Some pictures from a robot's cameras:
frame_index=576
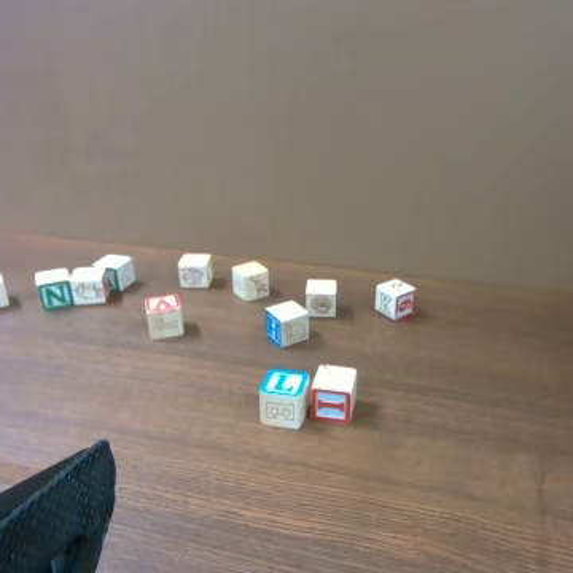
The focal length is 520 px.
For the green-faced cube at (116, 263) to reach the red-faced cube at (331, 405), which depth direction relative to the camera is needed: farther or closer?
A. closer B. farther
A
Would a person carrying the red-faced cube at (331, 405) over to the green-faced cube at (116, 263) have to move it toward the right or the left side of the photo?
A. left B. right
A
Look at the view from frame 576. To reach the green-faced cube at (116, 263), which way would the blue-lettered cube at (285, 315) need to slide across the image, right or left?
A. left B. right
A
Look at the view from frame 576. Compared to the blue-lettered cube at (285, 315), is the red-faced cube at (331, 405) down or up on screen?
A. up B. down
B
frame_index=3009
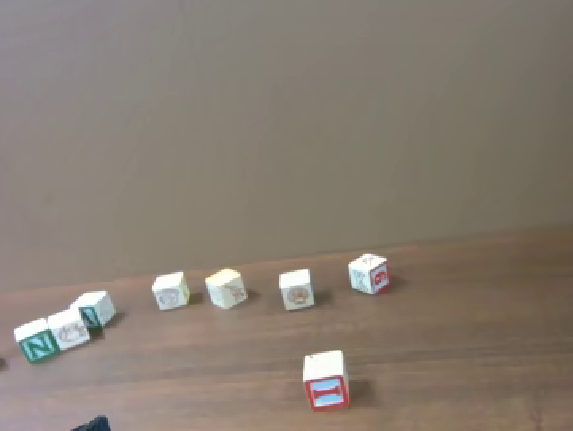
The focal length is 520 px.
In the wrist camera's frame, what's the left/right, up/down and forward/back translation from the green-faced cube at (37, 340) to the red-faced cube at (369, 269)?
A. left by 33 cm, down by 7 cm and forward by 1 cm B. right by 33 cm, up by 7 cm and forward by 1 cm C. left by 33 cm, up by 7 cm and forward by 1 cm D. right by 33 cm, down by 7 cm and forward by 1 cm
B
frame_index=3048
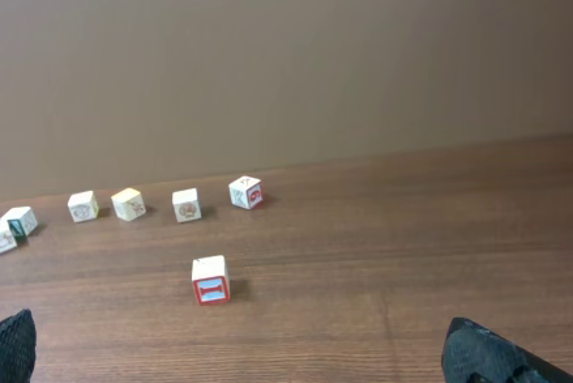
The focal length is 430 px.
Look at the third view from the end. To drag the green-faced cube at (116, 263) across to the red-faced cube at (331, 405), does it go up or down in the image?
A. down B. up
A
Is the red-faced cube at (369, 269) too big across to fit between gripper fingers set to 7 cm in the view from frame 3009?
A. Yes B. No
B
